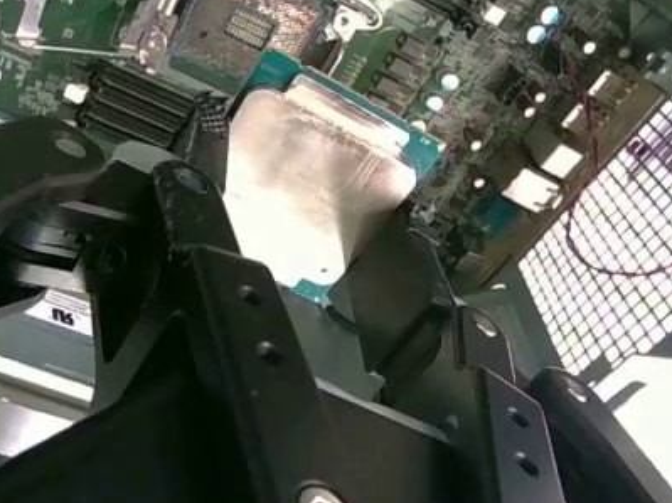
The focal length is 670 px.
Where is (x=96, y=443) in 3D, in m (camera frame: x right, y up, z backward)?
(-0.024, -0.019, -0.065)

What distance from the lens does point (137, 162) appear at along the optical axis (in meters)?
0.12

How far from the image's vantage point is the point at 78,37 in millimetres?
288

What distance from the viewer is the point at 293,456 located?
0.218 ft

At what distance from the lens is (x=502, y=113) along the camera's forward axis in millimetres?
329

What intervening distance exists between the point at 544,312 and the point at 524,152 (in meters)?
0.08

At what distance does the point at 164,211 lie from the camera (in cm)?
9.9

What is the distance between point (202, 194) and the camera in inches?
4.28

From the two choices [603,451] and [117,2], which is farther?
[117,2]

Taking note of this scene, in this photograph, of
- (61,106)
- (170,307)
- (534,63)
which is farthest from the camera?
(534,63)

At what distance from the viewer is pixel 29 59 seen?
0.29m

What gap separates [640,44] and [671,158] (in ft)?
0.21

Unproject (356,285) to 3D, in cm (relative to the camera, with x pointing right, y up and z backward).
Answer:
(0.4, -0.8, -15.4)

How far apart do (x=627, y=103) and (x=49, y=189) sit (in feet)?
0.92

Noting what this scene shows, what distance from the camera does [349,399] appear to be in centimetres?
9.0

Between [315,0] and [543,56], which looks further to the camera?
[543,56]

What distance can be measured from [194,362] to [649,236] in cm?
23.6

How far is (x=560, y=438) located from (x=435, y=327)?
28 millimetres

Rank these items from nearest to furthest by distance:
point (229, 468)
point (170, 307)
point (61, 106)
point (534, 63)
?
1. point (229, 468)
2. point (170, 307)
3. point (61, 106)
4. point (534, 63)

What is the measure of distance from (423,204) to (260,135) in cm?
22.8

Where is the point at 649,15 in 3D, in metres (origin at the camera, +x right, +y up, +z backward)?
(0.135, 0.103, -0.302)

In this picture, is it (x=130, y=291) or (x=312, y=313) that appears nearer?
(x=130, y=291)

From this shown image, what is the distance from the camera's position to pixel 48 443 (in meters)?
0.06
